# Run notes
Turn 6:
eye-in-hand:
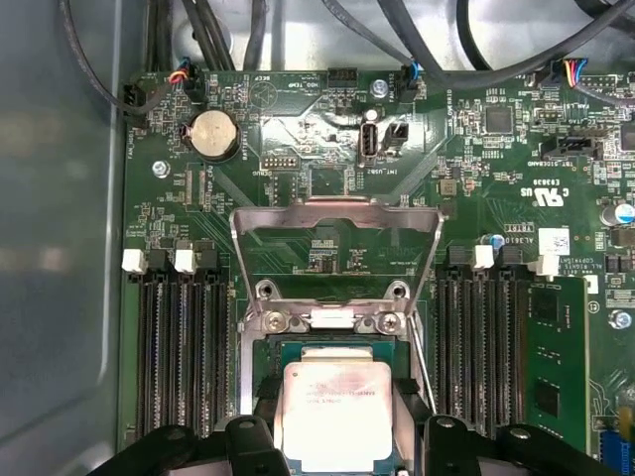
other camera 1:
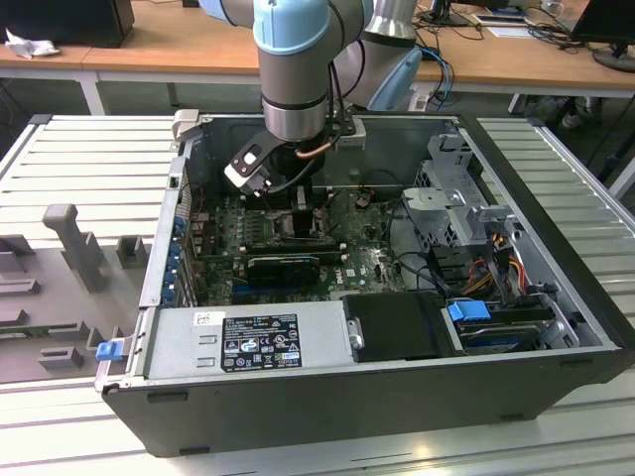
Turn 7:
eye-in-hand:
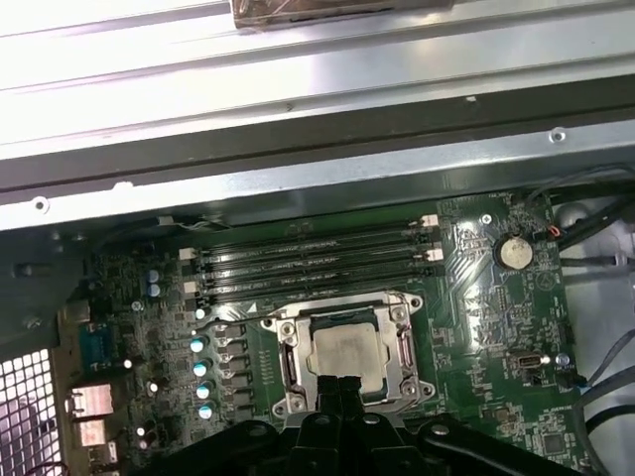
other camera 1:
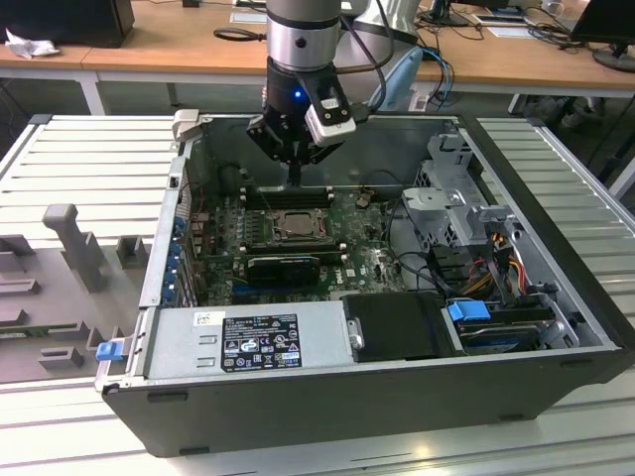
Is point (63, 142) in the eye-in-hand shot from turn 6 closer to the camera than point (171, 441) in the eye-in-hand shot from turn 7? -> yep
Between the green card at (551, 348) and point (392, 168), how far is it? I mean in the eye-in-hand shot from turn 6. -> 0.092 m
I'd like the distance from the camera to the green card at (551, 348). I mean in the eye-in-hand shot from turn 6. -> 0.143 m
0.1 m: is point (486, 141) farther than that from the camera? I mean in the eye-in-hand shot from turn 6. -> yep
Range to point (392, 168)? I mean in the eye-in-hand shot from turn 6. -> 0.169 m
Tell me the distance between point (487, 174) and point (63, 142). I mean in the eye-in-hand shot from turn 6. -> 0.164 m
